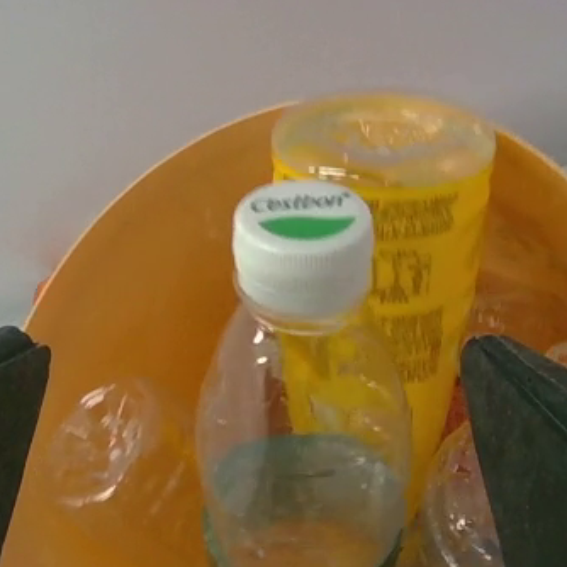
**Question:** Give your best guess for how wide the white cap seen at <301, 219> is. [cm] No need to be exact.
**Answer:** 3 centimetres

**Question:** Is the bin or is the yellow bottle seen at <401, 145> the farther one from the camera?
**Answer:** The bin

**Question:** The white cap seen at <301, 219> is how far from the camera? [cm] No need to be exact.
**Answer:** 18 centimetres

